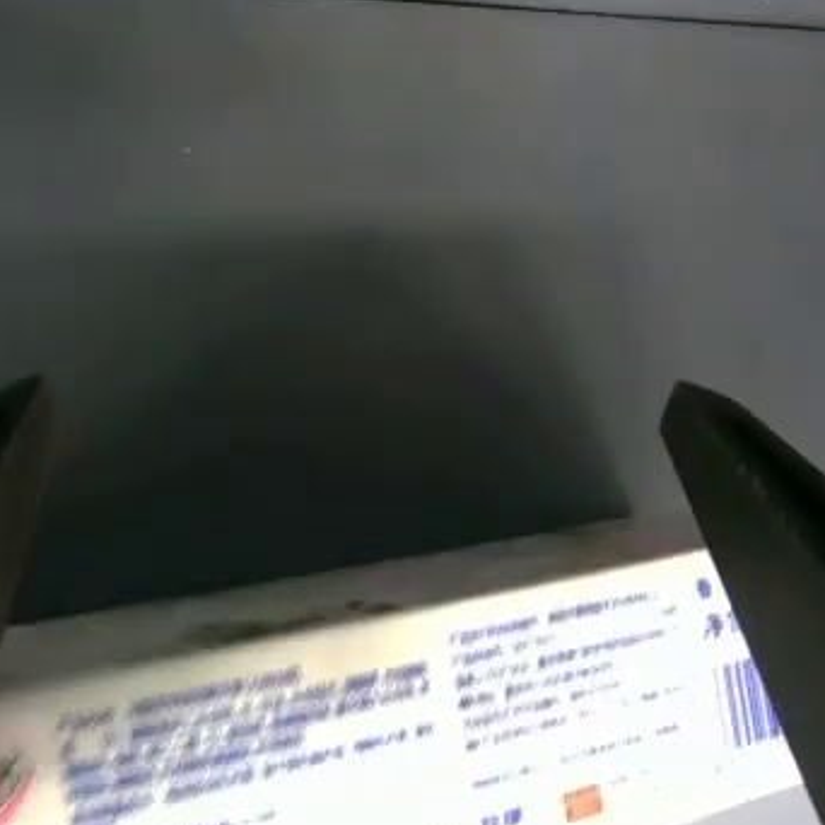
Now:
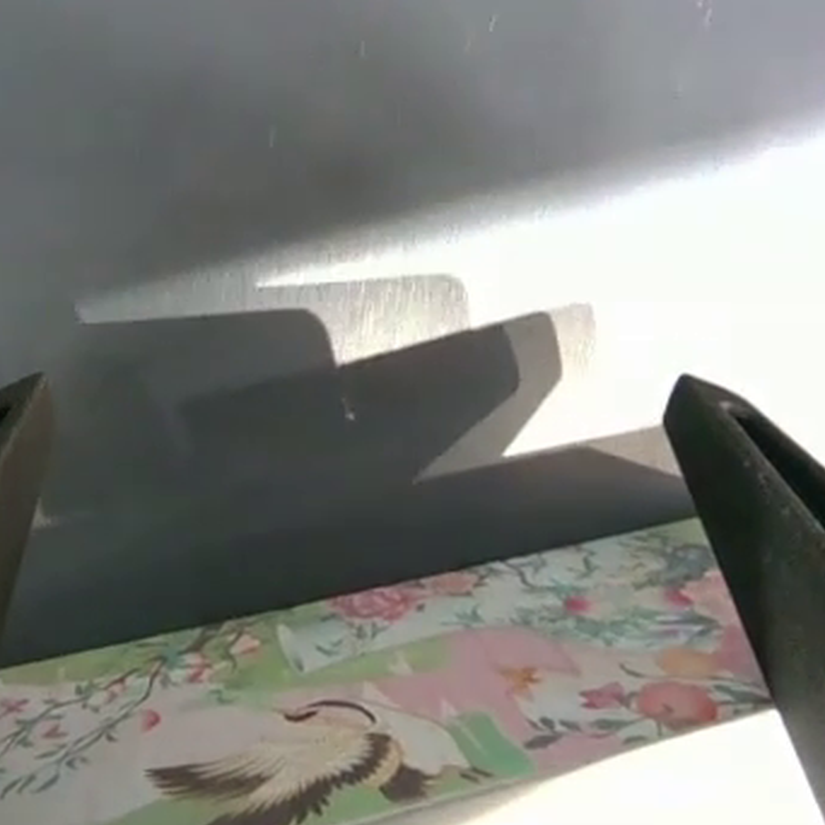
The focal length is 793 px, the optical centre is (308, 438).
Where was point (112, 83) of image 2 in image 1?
[125, 517]
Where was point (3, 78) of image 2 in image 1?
[44, 509]
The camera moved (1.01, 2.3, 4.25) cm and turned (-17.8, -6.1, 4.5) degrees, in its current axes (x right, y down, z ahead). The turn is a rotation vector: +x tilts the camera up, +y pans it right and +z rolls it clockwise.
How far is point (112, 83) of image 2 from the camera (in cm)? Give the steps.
In image 1: (125, 517)
Lens distortion: small
Without the rotation = (125, 517) rotated by (17.8, 6.1, -4.5) degrees = (208, 280)
Disparity in y = 280 − 83 = 197 px
Pixels from centre = 280 − 438 = -158 px
Depth = (focal length × move down − pixels from centre × move ahead) ÷ disparity = (793 × 2.3 − (-158) × 4.25) ÷ 197 = (1823.9 − (-671.5)) ÷ 197 = 2495.4 ÷ 197 = 12.7 cm
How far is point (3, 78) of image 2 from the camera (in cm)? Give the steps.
In image 1: (44, 509)
Lens distortion: small
Without the rotation = (44, 509) rotated by (17.8, 6.1, -4.5) degrees = (128, 278)
Disparity in y = 278 − 78 = 200 px
Pixels from centre = 278 − 438 = -160 px
Depth = (focal length × move down − pixels from centre × move ahead) ÷ disparity = (793 × 2.3 − (-160) × 4.25) ÷ 200 = (1823.9 − (-680)) ÷ 200 = 2503.9 ÷ 200 = 12.5 cm
